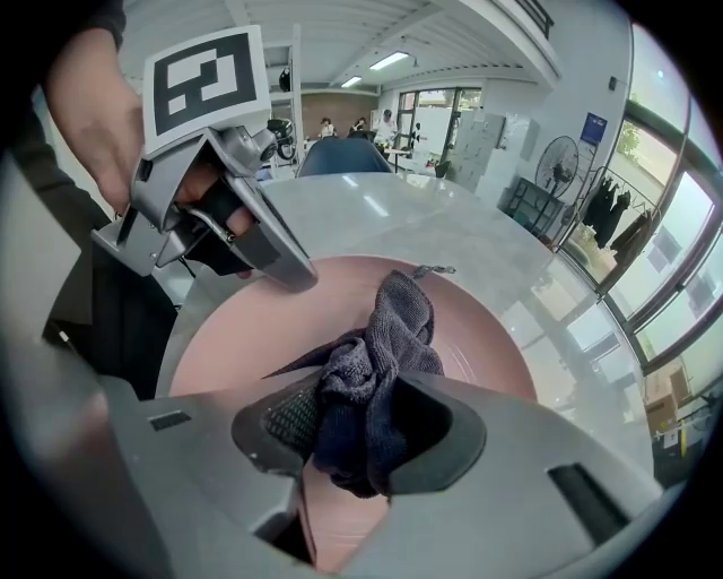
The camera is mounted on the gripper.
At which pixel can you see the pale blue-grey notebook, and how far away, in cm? No pale blue-grey notebook in view, so I can't say.
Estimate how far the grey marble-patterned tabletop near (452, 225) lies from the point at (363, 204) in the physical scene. Estimated: 18.3 cm.
